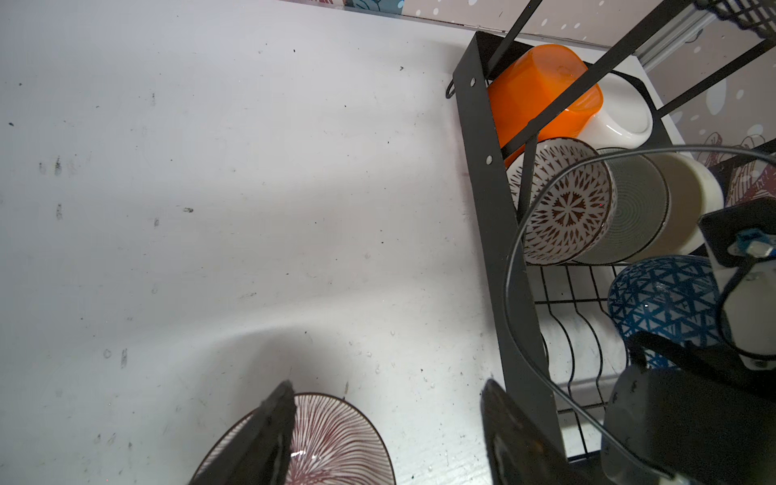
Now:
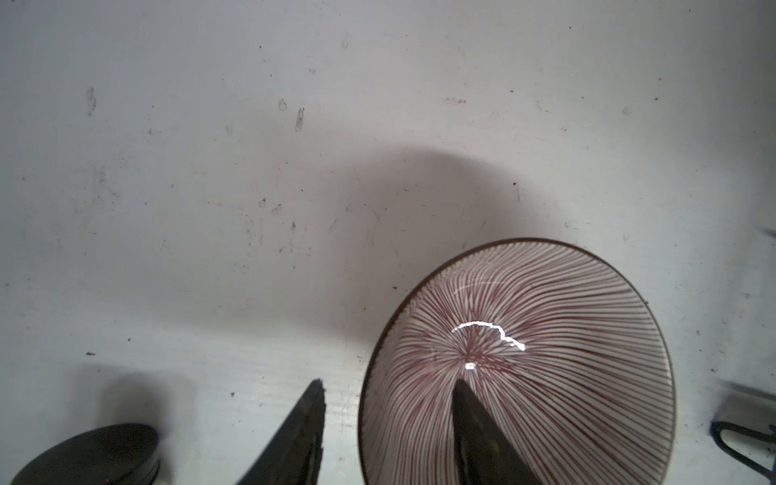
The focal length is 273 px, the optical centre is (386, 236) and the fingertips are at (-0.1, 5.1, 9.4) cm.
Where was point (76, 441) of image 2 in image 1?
out of view
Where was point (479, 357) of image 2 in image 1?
[303, 478]
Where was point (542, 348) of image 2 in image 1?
[344, 460]
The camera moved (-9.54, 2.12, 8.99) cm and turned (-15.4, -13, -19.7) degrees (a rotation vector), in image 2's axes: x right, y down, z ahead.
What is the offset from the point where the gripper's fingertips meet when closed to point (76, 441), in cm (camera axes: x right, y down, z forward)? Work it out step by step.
In image 1: out of view, so can't triangulate
Estimated depth ≈ 11.7 cm
Right of the camera ≈ -13.3 cm
Down from the camera ≈ 8.3 cm
Offset = (right, down, depth) − fingertips = (-13.3, 8.3, 11.7) − (-0.1, 5.1, 9.4) = (-13.2, 3.2, 2.3) cm
Between the fingers? no
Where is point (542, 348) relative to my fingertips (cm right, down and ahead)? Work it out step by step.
In image 1: (344, 460)
Lens distortion: small
With the camera's turn undone = (344, 460) rotated by (15.4, 13, 19.7) degrees = (358, 342)
Shift in x = 358 − 542 = -184 px
Pixels from centre = 358 − 386 = -28 px
Depth = (focal length × move right − pixels from centre × move ahead) / shift = (273 × (-9.54) − (-28) × 8.99) / (-184) = (-2604.42 − (-251.72)) / (-184) = -2352.7 / (-184) = 12.8 cm
Right of the camera ≈ 7.3 cm
Down from the camera ≈ 4.9 cm
Offset = (right, down, depth) − fingertips = (7.3, 4.9, 12.8) − (-0.1, 5.1, 9.4) = (7.4, -0.2, 3.4) cm
Between the fingers? no
